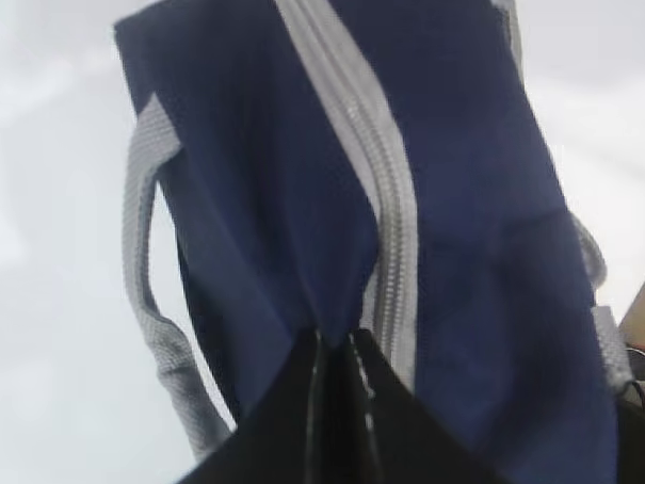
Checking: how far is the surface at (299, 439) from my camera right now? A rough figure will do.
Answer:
It's 8 cm away.
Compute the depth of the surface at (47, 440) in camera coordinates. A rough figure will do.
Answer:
35 cm or so.
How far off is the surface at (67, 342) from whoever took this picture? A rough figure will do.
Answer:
Estimated at 36 cm.
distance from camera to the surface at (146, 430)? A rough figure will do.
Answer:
Close to 34 cm.
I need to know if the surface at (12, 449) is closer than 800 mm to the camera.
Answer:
Yes
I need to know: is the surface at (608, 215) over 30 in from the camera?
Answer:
No
